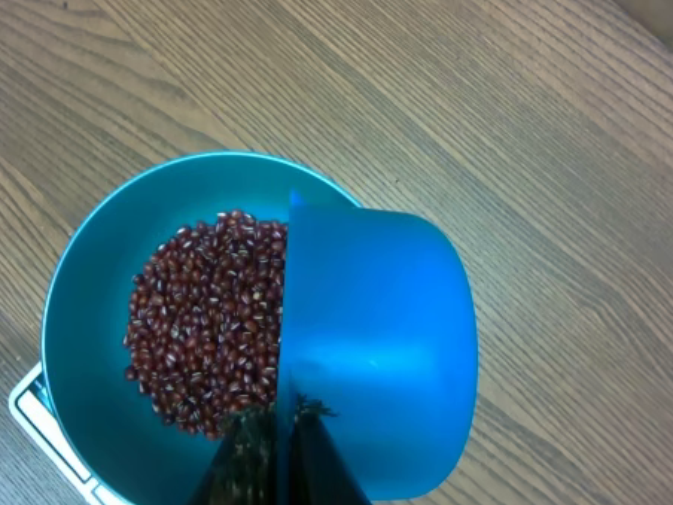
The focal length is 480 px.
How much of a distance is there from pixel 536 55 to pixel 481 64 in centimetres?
3.8

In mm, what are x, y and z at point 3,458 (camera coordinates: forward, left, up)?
(290, 215, -133)

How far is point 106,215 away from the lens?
8.49 inches

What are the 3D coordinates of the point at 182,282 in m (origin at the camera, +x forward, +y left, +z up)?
(0.259, 0.085, -0.016)

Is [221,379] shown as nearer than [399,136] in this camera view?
Yes

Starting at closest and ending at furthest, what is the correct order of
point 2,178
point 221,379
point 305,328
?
1. point 305,328
2. point 221,379
3. point 2,178

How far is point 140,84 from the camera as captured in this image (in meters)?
0.321

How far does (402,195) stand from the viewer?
1.072 ft

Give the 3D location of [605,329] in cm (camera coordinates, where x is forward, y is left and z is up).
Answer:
(32.7, -17.2, -5.0)

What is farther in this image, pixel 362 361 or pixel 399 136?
pixel 399 136

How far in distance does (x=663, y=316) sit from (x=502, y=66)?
19.5 cm

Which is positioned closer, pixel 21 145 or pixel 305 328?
pixel 305 328

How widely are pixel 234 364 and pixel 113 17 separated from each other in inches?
10.10

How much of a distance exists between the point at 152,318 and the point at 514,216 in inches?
9.34

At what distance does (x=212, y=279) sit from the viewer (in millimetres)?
259

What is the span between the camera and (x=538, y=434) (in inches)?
12.51

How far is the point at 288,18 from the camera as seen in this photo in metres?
0.334

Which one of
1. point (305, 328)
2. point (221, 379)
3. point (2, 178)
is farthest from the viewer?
point (2, 178)

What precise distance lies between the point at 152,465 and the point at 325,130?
227mm

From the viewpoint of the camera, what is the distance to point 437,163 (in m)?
0.331

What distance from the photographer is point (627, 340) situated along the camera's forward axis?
32.8cm

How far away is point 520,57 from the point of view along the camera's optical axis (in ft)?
1.124

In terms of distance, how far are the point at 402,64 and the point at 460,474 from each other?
0.891ft
